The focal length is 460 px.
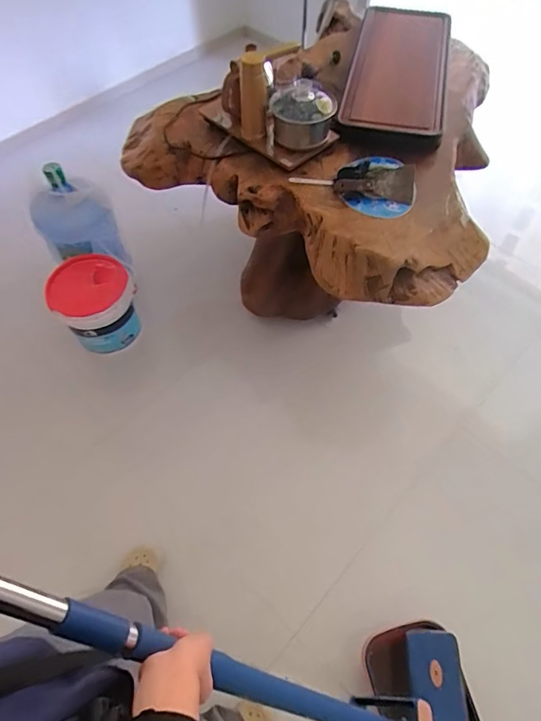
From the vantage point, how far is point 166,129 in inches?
53.93

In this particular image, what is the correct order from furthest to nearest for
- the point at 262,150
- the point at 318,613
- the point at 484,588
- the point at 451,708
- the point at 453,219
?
the point at 318,613 > the point at 484,588 > the point at 262,150 > the point at 453,219 > the point at 451,708

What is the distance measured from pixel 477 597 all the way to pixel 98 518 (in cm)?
143.4

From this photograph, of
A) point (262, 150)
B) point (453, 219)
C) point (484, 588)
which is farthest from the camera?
point (484, 588)

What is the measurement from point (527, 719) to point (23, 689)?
1342mm

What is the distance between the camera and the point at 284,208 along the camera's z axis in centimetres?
122.3

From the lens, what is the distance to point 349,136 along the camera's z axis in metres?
1.249

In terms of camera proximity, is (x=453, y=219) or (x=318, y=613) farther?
(x=318, y=613)

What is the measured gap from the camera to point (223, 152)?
130.9cm

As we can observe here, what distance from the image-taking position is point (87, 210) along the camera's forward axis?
150.5cm

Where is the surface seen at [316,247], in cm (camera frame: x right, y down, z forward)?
(11.6, -28.4, 115.5)

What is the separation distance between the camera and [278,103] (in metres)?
1.205

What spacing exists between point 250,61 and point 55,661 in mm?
1200

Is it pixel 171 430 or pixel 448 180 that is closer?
pixel 448 180

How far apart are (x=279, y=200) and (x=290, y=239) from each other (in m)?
0.233

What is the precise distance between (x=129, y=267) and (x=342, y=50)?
1.051 m

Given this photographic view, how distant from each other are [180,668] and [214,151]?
4.235 ft

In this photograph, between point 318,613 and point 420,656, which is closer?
point 420,656

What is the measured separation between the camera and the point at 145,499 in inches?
74.57

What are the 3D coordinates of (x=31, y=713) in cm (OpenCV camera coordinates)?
(-19.9, 29.5, 38.2)

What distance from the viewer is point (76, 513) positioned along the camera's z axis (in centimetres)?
189.9

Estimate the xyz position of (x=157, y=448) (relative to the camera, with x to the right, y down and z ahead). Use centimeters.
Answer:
(-47.1, 36.7, 191.8)

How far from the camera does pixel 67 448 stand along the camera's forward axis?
2.006 meters
